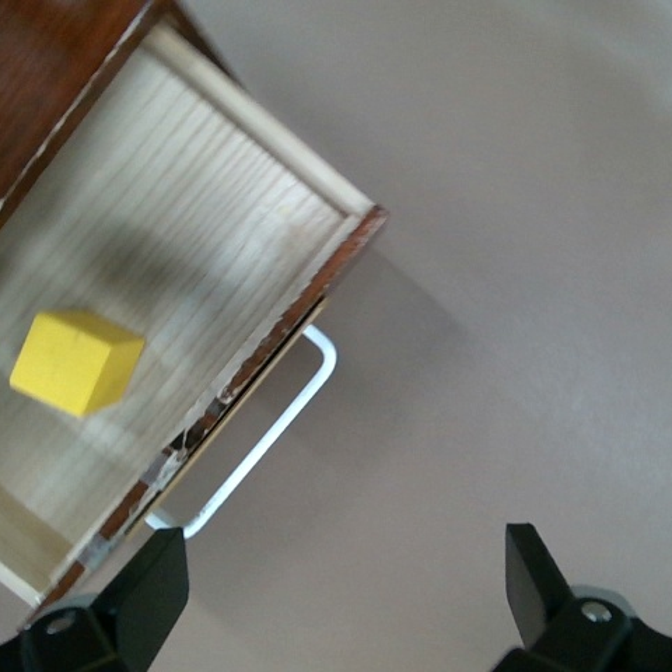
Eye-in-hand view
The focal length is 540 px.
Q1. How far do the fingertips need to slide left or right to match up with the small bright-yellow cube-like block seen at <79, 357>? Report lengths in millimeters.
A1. 168 mm left

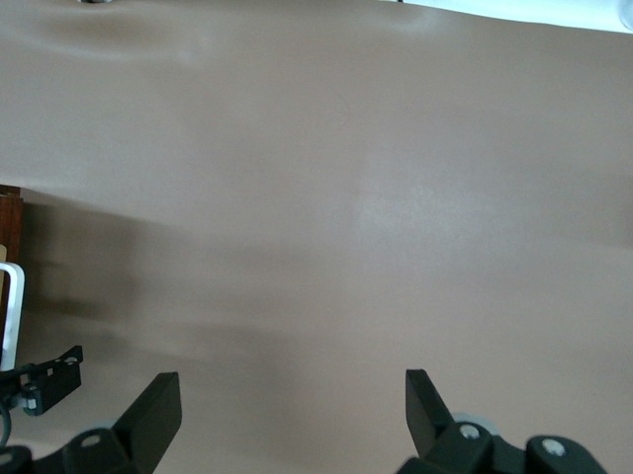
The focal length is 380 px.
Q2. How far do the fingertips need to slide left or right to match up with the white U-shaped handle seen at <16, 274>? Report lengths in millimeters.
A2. 279 mm left

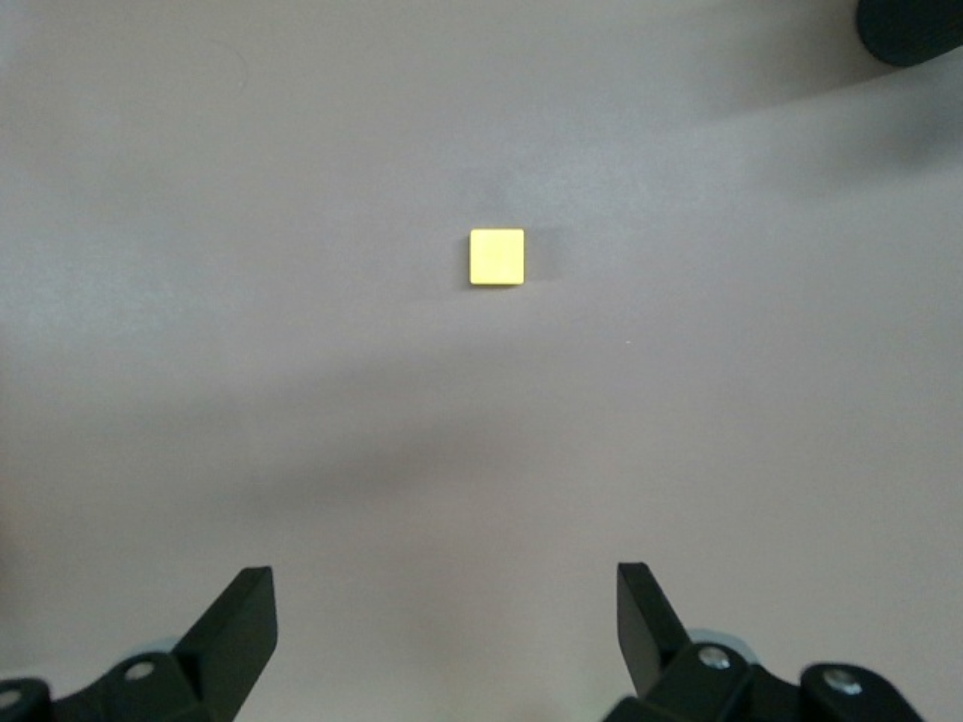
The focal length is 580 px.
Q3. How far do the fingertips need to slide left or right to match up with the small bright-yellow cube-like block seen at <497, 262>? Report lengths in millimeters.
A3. 26 mm right

